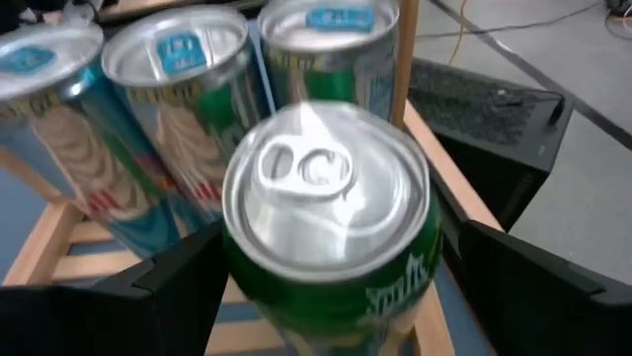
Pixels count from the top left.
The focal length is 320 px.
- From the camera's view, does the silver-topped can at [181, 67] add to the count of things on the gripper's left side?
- yes
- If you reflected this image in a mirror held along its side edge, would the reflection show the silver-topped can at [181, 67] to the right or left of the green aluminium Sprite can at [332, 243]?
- right
